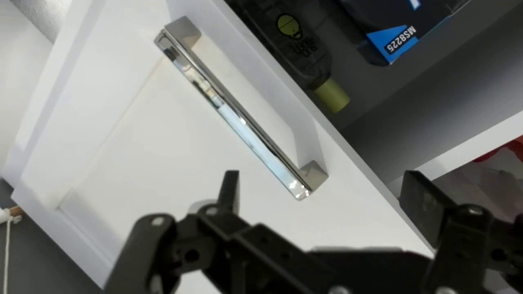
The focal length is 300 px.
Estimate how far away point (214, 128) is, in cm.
24.2
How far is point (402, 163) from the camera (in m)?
0.259
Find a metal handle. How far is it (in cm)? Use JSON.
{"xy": [302, 180], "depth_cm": 19.0}
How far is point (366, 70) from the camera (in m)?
0.435
